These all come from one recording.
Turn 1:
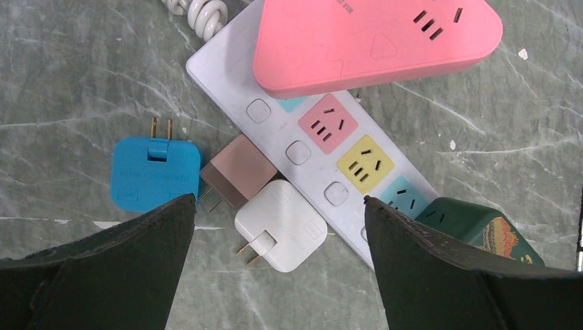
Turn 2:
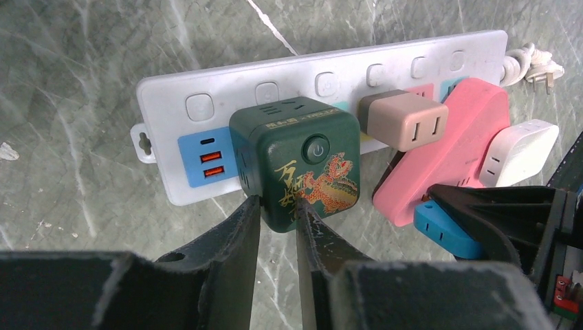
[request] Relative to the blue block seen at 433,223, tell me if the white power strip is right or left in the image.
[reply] left
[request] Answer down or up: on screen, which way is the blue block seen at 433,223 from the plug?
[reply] down
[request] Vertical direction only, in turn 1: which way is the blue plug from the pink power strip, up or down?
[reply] down
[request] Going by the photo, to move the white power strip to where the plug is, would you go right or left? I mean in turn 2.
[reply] right
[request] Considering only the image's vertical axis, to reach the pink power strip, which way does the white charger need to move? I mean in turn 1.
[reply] up
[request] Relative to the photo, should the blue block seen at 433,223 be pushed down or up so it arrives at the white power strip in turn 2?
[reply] up
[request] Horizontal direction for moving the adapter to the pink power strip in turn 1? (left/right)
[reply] right
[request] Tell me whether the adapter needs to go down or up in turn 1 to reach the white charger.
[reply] down
